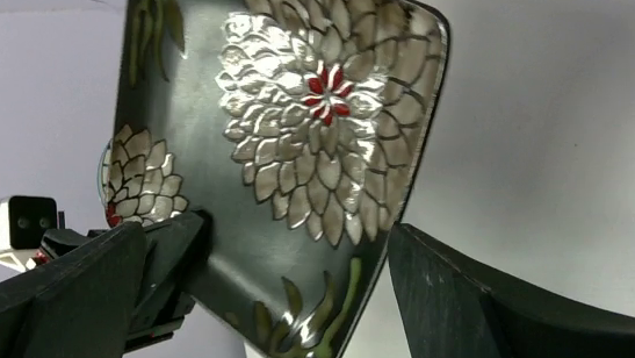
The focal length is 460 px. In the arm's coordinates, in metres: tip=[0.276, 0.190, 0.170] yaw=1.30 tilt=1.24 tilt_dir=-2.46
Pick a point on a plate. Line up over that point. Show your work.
Plate: at (280, 84)
Where the gripper would land: (605, 172)
Error right in the image: about -0.069 m
Error up in the image: about 0.041 m
Image right, in the arm's axes = (cos(yaw), sin(yaw)) = (cos(1.30), sin(1.30)) = (0.267, 0.964)
Image up, in the arm's axes = (-sin(yaw), cos(yaw)) = (-0.964, 0.267)
Move = error right * image right + error up * image up = -0.069 * (0.267, 0.964) + 0.041 * (-0.964, 0.267) = (-0.058, -0.056) m
Target = tip + move = (0.276, 0.190) + (-0.058, -0.056) = (0.218, 0.134) m
Length of the move = sqrt((-0.058)^2 + (-0.056)^2) = 0.081 m
Lined up to begin with (within 0.02 m)? 0.081 >= 0.02, so no
